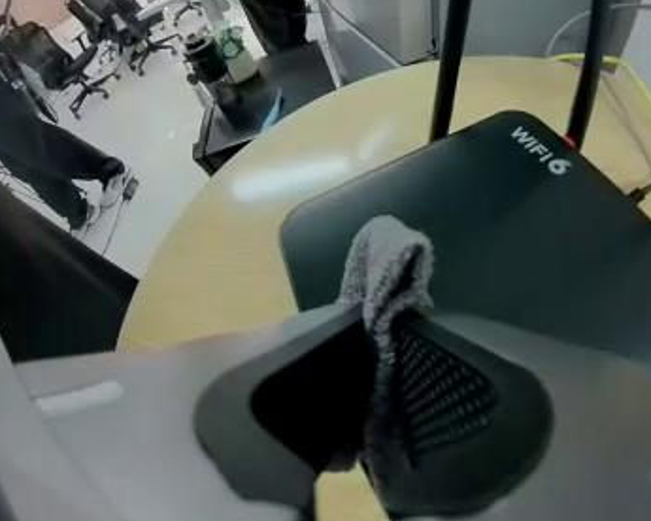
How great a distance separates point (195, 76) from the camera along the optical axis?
58.9 cm

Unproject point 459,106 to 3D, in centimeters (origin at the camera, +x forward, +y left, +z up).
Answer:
(20.3, -11.6, 12.9)

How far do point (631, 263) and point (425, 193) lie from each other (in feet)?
0.35

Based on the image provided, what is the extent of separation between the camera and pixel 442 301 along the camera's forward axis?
116 mm

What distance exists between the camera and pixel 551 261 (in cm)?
10.4

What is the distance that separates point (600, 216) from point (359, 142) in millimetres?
179

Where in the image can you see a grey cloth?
[387,255]

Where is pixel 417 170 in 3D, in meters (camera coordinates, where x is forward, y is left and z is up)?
(0.141, -0.049, 0.047)

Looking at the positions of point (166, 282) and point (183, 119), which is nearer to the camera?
point (166, 282)

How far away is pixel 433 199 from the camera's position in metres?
0.13

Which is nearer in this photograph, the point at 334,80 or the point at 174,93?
the point at 334,80

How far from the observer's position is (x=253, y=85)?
0.71 m

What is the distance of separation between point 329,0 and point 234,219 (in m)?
0.57

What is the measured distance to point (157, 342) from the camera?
20.1cm

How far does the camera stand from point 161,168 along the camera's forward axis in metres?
1.50

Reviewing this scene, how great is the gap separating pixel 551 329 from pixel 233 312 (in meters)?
0.18

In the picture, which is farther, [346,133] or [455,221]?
[346,133]

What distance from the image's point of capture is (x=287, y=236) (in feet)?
0.49
